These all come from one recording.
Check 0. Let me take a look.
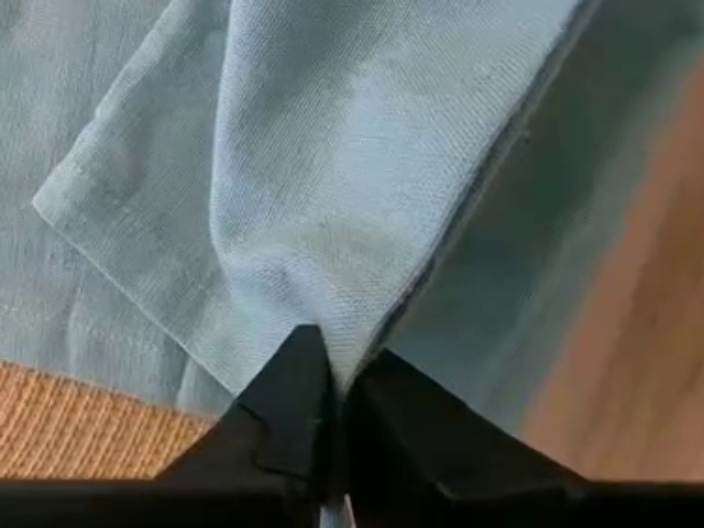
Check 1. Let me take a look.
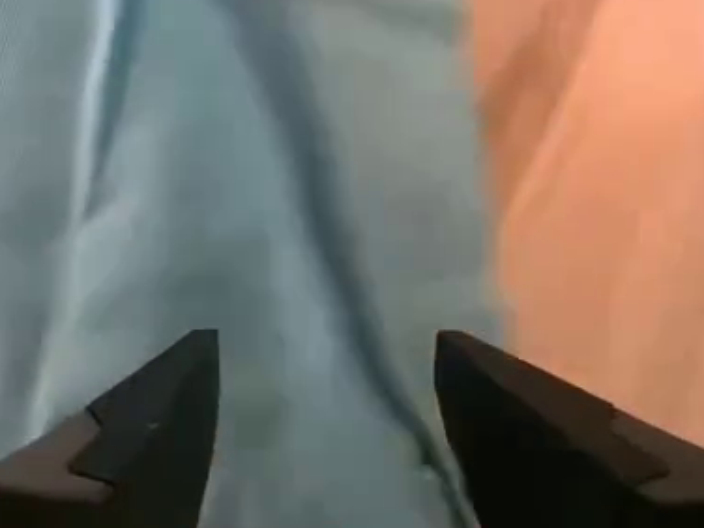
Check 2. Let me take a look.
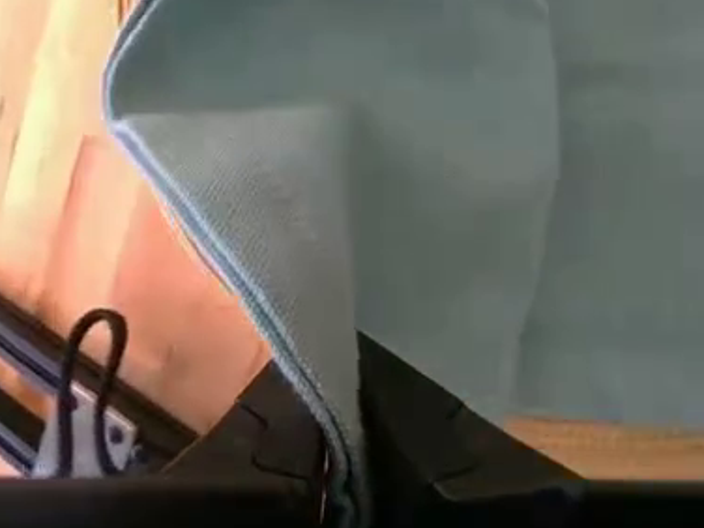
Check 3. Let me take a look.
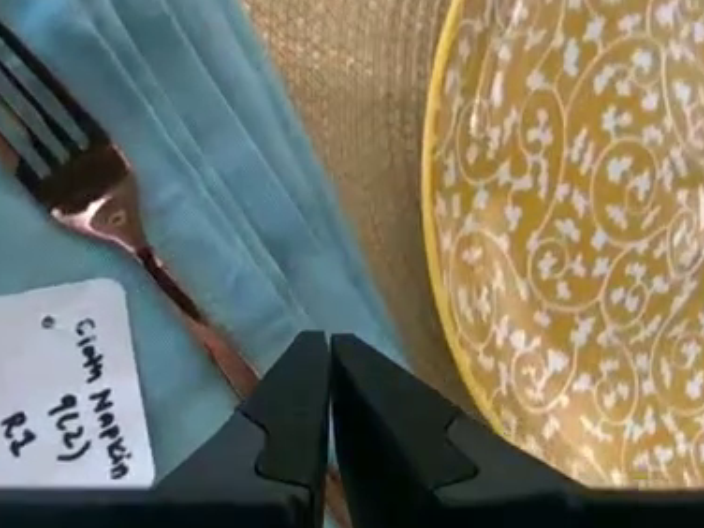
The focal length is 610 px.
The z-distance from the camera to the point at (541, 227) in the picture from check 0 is 0.160 m.
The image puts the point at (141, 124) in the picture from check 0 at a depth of 0.149 m.
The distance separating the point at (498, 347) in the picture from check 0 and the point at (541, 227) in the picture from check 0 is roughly 0.032 m.
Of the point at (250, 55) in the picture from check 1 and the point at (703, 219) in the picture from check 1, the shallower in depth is the point at (250, 55) in the picture from check 1.
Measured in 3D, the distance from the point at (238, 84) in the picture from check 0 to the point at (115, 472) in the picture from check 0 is 0.109 m.
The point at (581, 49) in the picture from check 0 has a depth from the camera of 0.154 m.
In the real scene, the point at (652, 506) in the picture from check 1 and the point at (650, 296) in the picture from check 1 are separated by 0.140 m, point to point.
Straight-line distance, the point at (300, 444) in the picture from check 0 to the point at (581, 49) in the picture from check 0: 0.130 m.
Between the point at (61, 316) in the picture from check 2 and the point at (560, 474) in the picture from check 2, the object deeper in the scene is the point at (61, 316) in the picture from check 2.
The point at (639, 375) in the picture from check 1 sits 0.179 m from the camera.
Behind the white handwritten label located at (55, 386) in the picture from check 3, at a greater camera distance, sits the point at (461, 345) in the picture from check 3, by 0.039 m.
